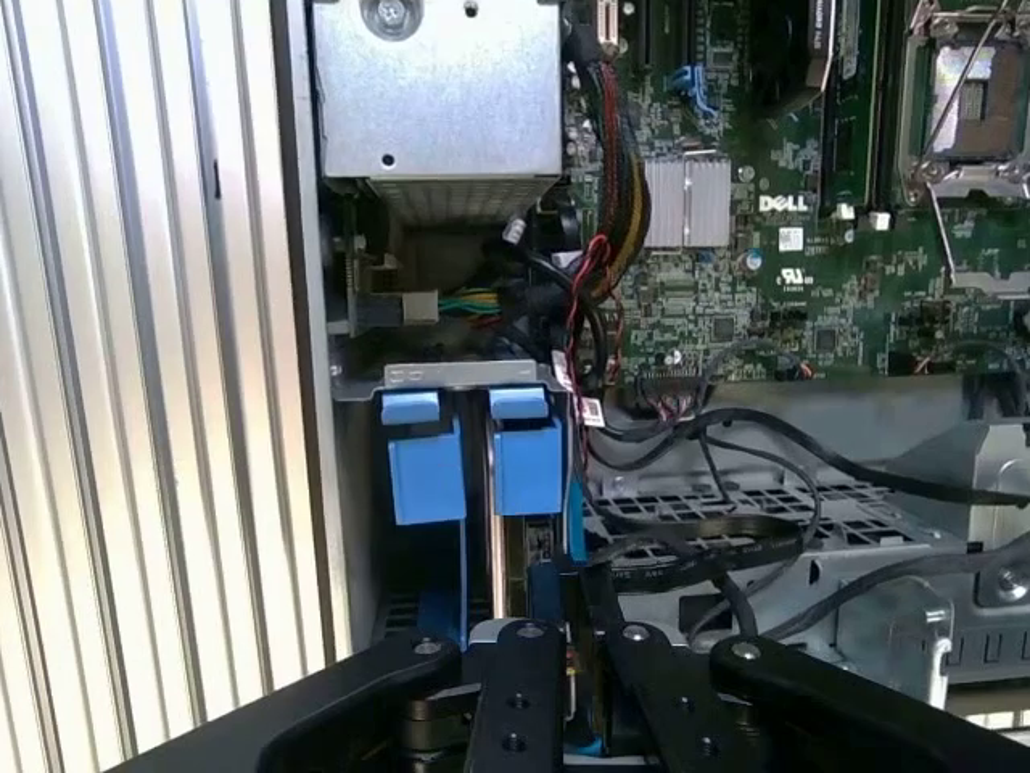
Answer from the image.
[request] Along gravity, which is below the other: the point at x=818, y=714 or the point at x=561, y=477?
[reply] the point at x=561, y=477
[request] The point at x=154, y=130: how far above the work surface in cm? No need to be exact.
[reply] around 0 centimetres
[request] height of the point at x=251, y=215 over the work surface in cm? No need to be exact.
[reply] around 0 centimetres
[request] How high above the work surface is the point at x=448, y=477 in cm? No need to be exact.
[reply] around 15 centimetres
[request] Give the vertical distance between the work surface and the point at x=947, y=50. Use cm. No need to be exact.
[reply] around 2 centimetres
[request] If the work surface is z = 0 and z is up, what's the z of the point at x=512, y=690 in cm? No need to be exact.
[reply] around 25 centimetres
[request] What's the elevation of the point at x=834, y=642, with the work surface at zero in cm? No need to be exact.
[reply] around 9 centimetres
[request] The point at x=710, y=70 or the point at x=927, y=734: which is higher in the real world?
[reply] the point at x=927, y=734
